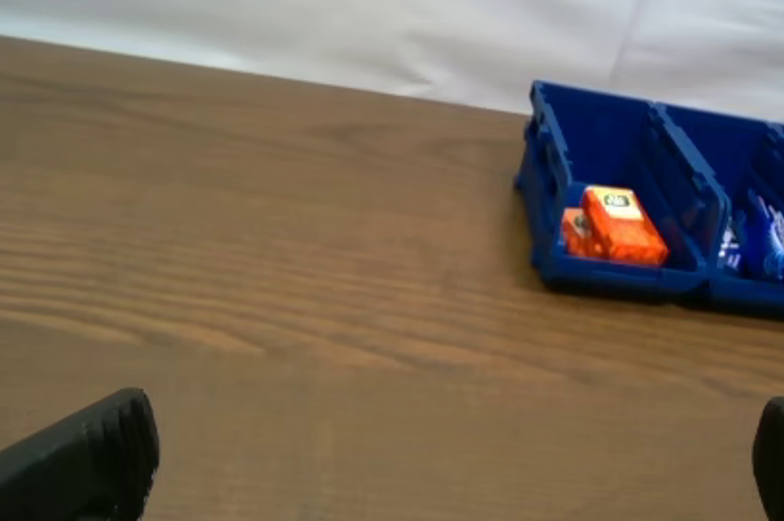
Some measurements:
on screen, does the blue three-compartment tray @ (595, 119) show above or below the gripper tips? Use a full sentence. The blue three-compartment tray @ (595, 119) appears above the gripper tips in the camera image.
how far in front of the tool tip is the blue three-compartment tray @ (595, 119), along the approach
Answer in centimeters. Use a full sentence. The along-axis distance from the fingertips to the blue three-compartment tray @ (595, 119) works out to 39.9 cm.
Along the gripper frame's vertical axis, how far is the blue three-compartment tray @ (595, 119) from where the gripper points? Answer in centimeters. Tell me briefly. You'd move 8.3 cm down.
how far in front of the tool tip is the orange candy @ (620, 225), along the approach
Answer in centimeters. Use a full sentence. The along-axis distance from the fingertips to the orange candy @ (620, 225) works out to 27.7 cm.
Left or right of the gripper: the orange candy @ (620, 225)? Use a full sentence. Relative to my fingers, the orange candy @ (620, 225) is on my right.
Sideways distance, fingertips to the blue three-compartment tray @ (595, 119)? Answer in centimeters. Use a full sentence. Relative to the jaws, the side-to-side position of the blue three-compartment tray @ (595, 119) is 9.3 cm to the right.
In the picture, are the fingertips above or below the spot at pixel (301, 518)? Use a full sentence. In the picture, the fingertips are above the spot at pixel (301, 518).
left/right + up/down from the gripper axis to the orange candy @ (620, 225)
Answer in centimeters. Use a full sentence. The gripper should go 9.3 cm to the right and 11.1 cm down.
